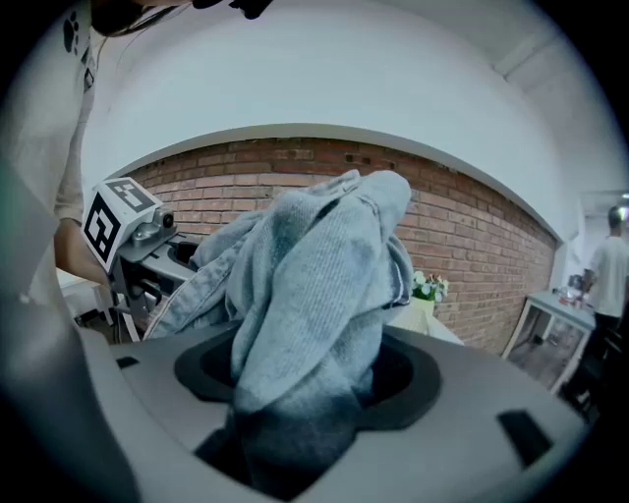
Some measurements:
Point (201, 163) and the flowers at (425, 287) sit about 1.131 m from each other.
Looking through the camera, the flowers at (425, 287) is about 0.475 m away.
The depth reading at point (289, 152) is 0.553 m.
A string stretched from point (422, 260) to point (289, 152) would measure 0.756 m.
